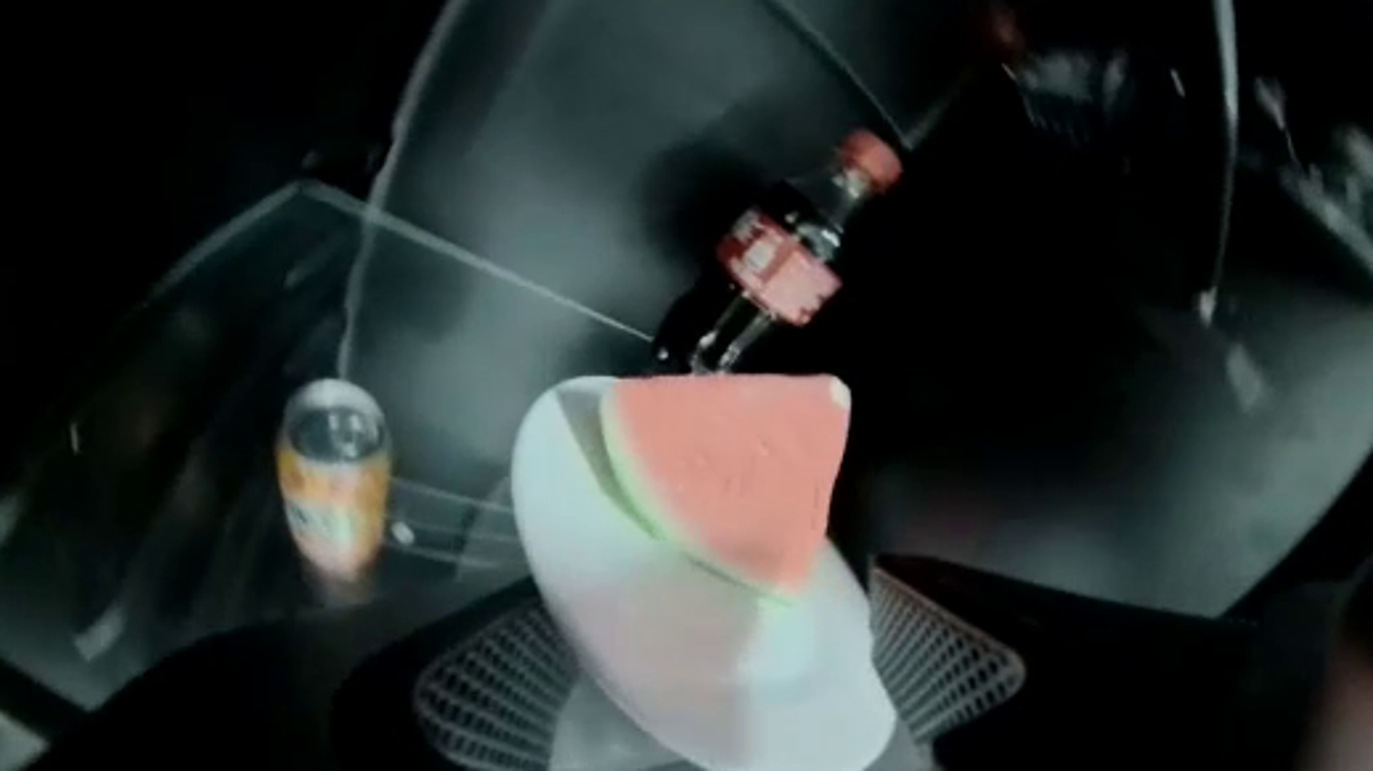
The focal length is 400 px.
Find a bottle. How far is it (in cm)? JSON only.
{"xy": [769, 274], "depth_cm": 18.0}
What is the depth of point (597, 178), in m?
0.21
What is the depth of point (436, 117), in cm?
16.6
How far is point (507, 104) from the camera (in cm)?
17.8
